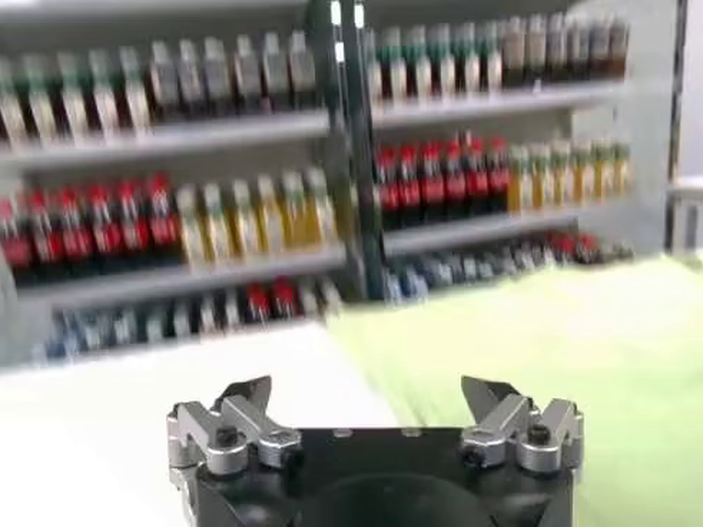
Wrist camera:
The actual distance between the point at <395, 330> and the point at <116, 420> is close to 23.9 centimetres.
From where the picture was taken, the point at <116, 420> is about 33.0 centimetres away.
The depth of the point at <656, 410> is 32.2 centimetres.
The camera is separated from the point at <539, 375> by 36.3 centimetres.
